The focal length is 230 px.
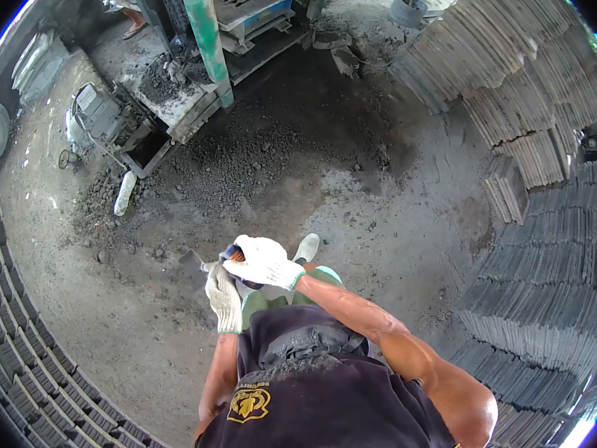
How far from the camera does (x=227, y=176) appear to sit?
1.24 m

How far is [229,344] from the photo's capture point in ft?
1.29

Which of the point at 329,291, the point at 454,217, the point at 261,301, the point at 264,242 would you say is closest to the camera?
the point at 329,291

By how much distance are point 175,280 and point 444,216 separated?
177.4cm

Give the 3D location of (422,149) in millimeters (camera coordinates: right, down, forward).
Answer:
(826, -501, 1321)

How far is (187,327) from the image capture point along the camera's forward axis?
47.37 inches

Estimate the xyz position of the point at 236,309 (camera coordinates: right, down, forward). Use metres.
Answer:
(-0.124, 0.170, 0.423)

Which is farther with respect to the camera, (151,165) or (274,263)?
(151,165)

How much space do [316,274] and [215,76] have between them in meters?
0.92

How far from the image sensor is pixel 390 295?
131.6 centimetres

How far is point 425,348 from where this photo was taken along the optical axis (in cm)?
25.0

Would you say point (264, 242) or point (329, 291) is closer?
point (329, 291)

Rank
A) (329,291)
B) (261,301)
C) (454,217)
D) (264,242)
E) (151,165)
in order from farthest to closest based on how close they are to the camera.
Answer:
(454,217)
(151,165)
(261,301)
(264,242)
(329,291)

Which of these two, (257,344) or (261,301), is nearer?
(257,344)

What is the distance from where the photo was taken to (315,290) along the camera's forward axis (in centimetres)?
39.5

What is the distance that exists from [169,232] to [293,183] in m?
0.78

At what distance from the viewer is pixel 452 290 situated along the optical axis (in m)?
1.34

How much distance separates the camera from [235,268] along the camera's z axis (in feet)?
1.41

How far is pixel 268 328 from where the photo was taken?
51.1 cm

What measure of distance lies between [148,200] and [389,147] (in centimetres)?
153.4

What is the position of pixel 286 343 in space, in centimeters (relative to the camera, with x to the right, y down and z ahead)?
(-2.3, 23.0, 39.9)

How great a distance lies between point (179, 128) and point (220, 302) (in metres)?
0.87

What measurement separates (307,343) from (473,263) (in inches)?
62.74
